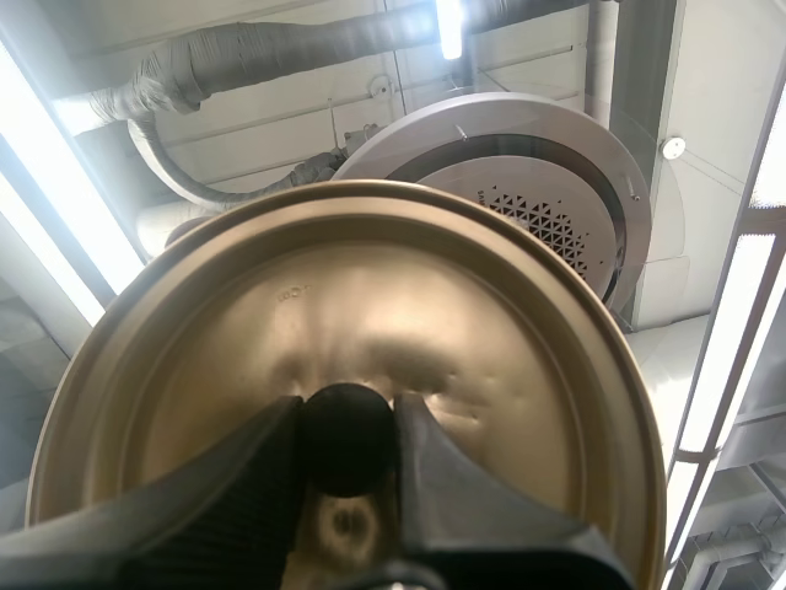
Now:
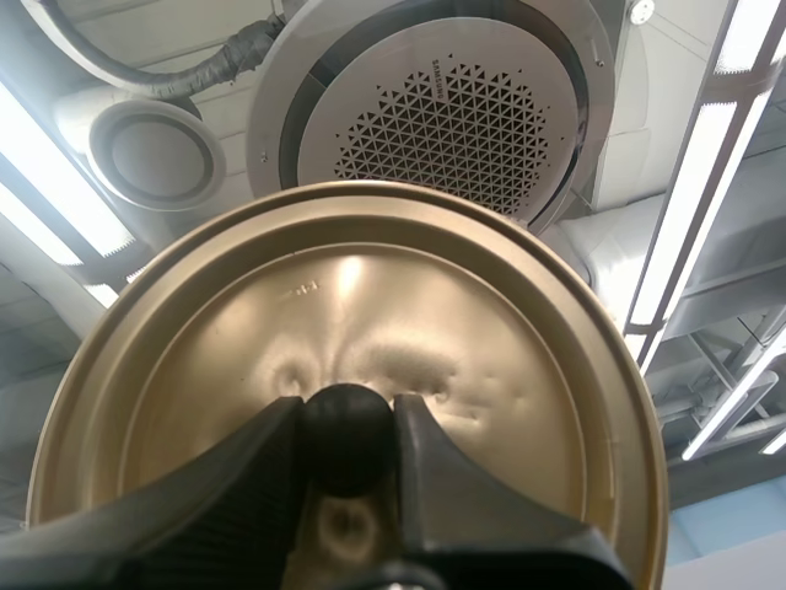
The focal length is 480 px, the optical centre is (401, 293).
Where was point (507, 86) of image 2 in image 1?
[547, 215]
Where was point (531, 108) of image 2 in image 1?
[570, 234]
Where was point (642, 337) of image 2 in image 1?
[694, 465]
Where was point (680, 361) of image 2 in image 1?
[740, 495]
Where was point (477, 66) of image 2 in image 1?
[519, 197]
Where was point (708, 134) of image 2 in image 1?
[748, 262]
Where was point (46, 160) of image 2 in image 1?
[123, 263]
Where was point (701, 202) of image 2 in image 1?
[748, 327]
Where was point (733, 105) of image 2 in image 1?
[772, 236]
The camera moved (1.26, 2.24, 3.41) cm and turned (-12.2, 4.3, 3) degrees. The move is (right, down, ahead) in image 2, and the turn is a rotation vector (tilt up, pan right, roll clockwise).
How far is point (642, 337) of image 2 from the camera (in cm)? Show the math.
Same point in image 1: (694, 465)
Lens distortion: small
Corrected for the turn = (694, 465) rotated by (12.2, -4.3, -3) degrees = (640, 339)
Shift in x = 640 - 642 = -2 px, too small to triangulate
Depth by eye: about 223.6 cm
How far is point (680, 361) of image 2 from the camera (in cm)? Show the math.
Same point in image 1: (740, 495)
Lens distortion: small
Corrected for the turn = (740, 495) rotated by (12.2, -4.3, -3) degrees = (678, 362)
Shift in x = 678 - 680 = -2 px, too small to triangulate
Depth by eye: about 382.7 cm
